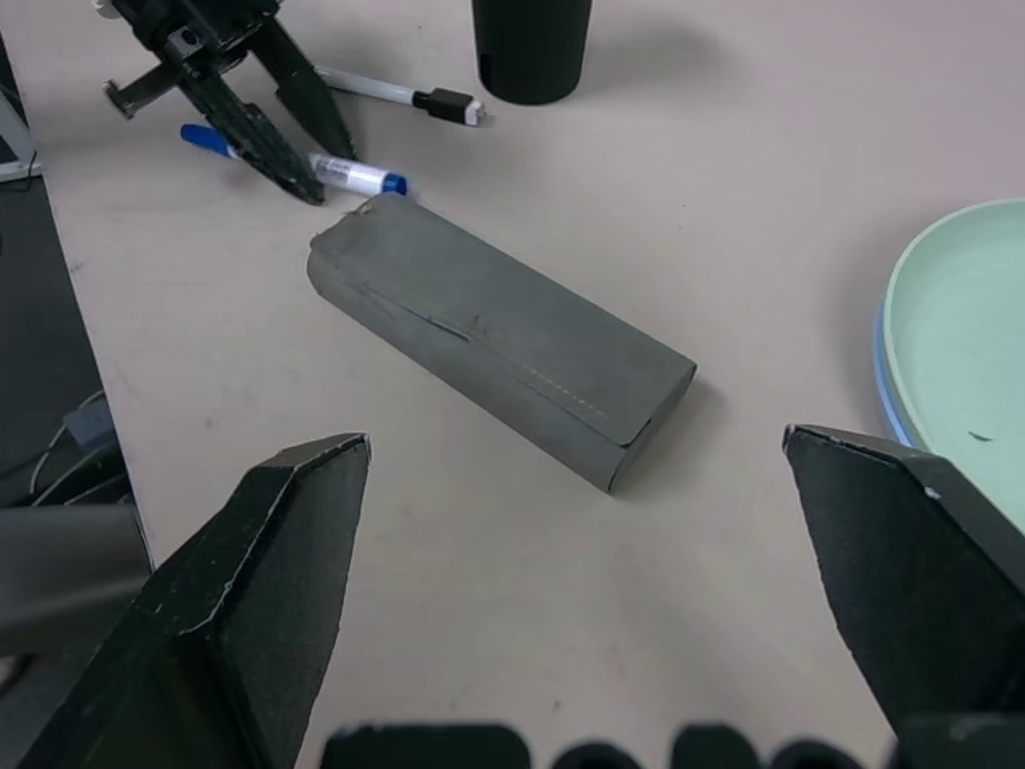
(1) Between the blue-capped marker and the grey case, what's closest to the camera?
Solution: The grey case
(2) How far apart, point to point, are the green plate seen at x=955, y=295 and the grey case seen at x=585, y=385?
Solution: 7.0 inches
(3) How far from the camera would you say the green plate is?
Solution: 10.5 inches
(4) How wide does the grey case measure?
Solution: 2.2 inches
